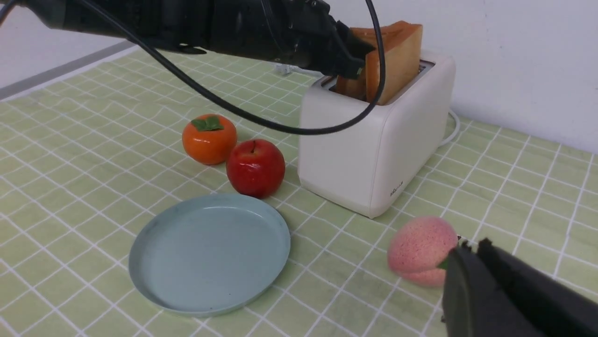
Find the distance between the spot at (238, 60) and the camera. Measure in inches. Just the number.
39.5
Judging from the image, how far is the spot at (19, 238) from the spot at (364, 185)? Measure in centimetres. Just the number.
45.1
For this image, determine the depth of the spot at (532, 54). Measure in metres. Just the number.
0.666
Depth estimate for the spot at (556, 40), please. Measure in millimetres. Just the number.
636
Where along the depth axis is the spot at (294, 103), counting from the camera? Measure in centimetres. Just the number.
82.6
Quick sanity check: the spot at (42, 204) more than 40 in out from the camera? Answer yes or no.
No
